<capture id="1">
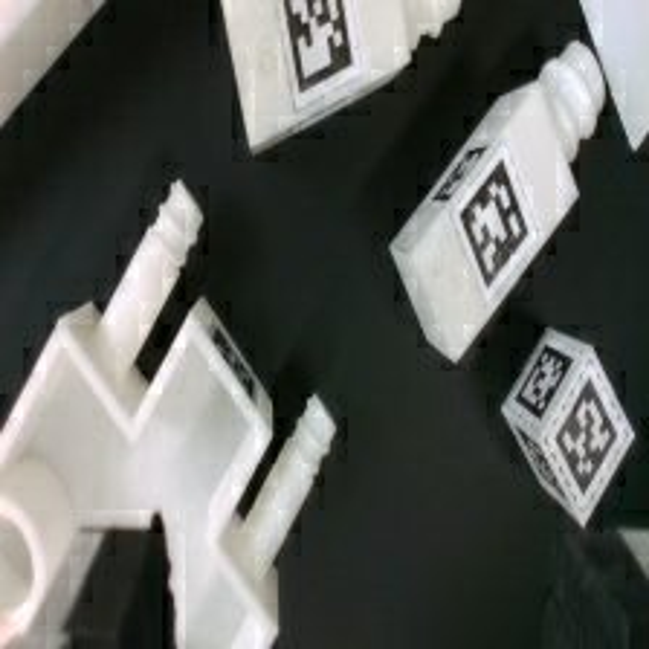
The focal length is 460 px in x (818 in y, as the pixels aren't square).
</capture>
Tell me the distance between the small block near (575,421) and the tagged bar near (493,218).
They're about 0.059 m apart.

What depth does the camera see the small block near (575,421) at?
The small block near (575,421) sits about 0.185 m away.

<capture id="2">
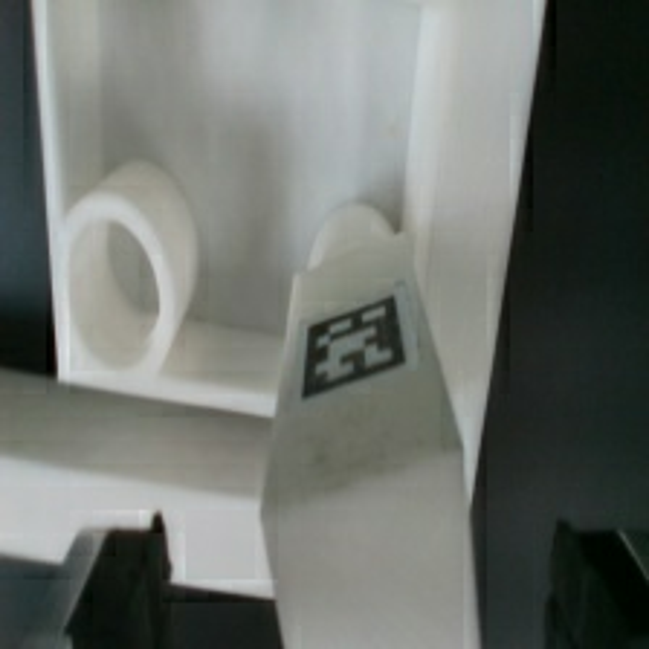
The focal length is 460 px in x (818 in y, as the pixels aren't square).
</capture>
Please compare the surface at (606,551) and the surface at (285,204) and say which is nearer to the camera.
The surface at (606,551) is closer.

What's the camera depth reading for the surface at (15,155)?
Its depth is about 0.146 m.

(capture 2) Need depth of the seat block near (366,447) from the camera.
About 0.073 m from the camera.

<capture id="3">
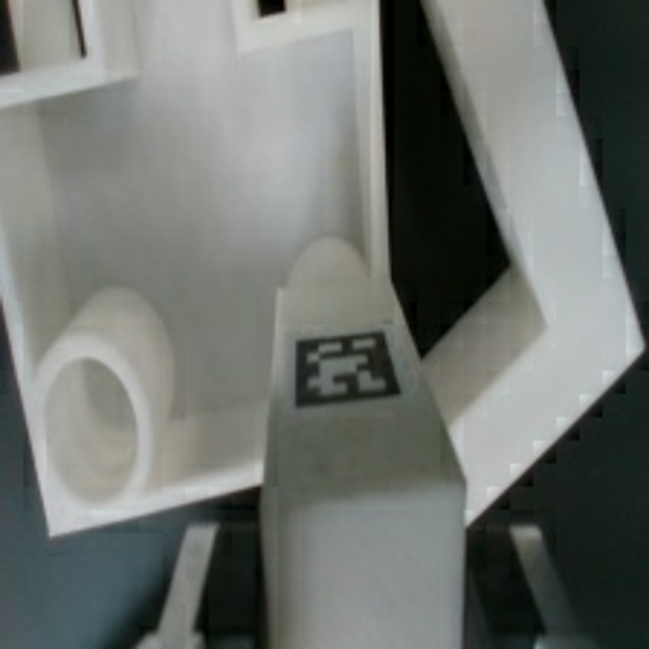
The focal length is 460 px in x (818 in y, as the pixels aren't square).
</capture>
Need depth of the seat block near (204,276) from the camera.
0.156 m, roughly.

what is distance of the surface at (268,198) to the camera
About 0.150 m.

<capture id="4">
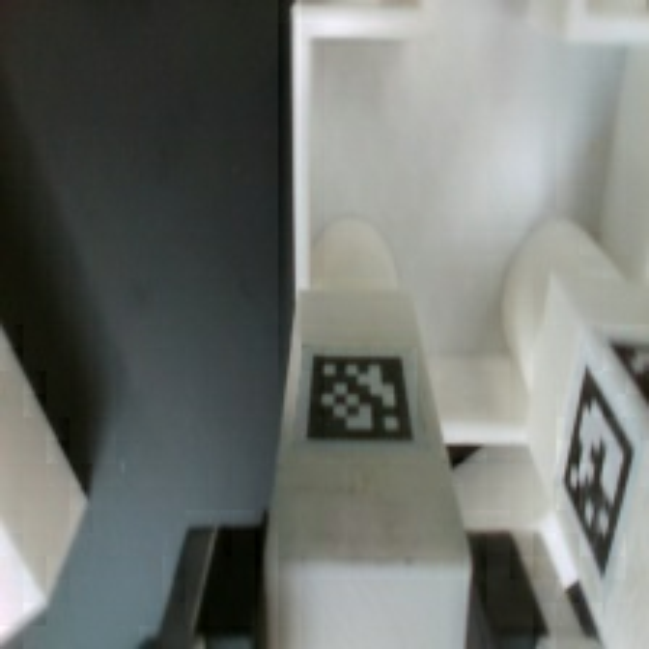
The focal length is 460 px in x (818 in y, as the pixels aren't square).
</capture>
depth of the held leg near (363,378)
Depth: 0.087 m.

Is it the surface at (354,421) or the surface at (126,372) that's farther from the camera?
It's the surface at (126,372).

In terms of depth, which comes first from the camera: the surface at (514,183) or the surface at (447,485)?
The surface at (447,485) is closer to the camera.

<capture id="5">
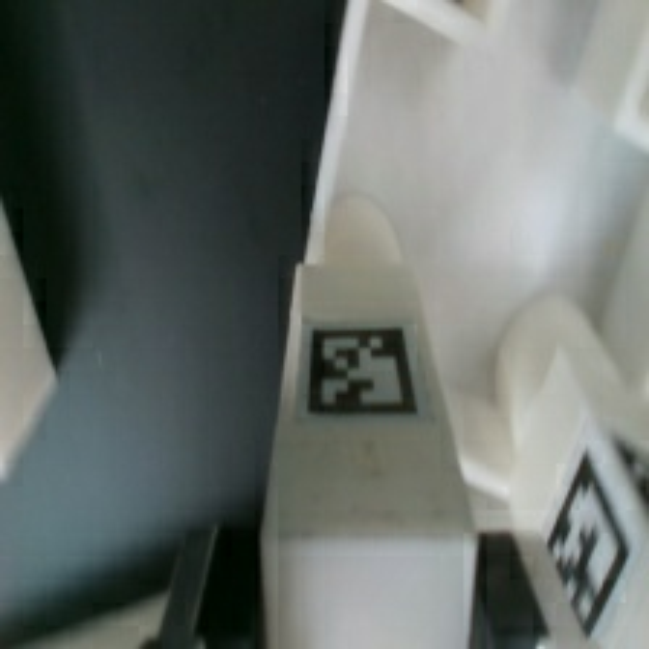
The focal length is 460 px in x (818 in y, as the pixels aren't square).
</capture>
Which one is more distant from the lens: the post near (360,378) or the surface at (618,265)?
Probably the surface at (618,265).

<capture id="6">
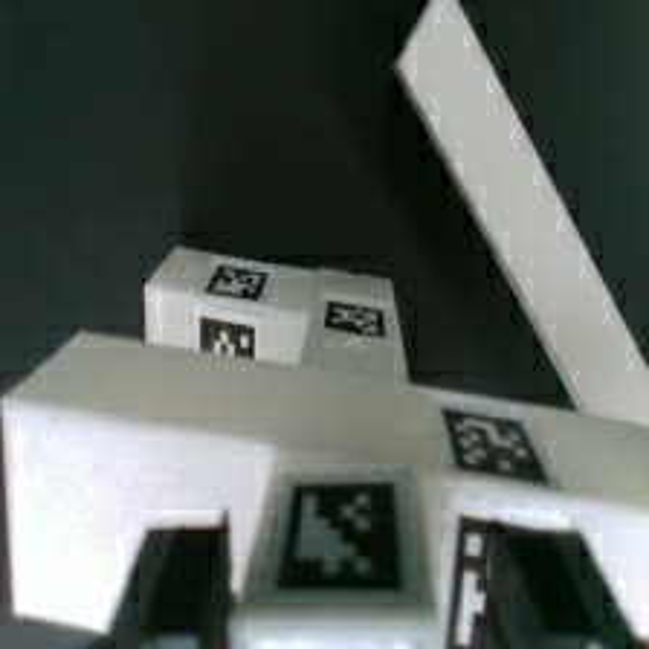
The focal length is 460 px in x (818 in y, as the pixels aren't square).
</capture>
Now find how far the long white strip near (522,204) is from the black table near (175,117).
Estimated: 0.135 m.

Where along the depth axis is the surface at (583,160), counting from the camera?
About 0.179 m from the camera.

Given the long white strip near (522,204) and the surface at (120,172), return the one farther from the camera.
The farther one is the surface at (120,172).

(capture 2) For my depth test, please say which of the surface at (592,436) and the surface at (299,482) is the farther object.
The farther one is the surface at (592,436).

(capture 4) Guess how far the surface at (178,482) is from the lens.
0.185 m or so.

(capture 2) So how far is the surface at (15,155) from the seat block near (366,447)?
~0.135 m

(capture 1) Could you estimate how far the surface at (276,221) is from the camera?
0.193 m, roughly.

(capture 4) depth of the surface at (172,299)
That's 0.166 m.

